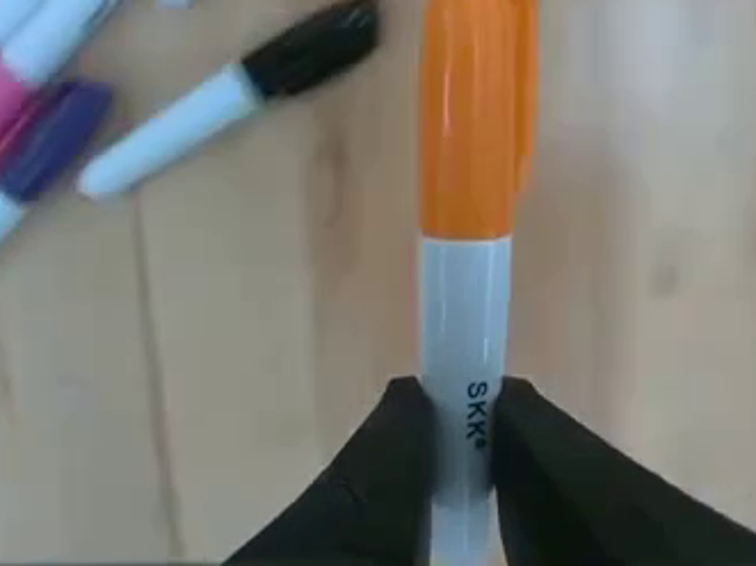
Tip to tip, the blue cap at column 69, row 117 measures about 3 cm.
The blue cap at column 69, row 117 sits 18 cm from the camera.
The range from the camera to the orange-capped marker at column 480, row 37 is 8 cm.
